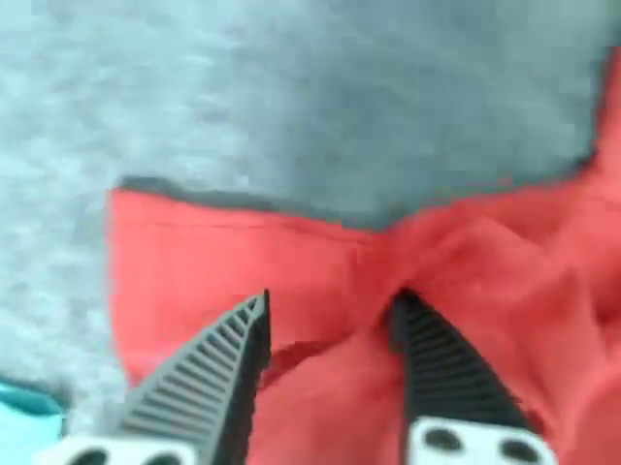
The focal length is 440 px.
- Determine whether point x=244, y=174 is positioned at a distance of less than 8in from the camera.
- Yes.
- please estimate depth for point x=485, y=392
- Approximately 3.4in.
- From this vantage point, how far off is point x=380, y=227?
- Approximately 6.1in.
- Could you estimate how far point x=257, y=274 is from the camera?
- Approximately 5.8in.
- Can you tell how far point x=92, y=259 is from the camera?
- Approximately 6.0in.
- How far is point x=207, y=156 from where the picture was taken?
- Approximately 5.6in.
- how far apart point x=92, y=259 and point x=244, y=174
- Approximately 2.4in.
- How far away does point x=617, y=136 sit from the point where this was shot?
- Approximately 5.6in.
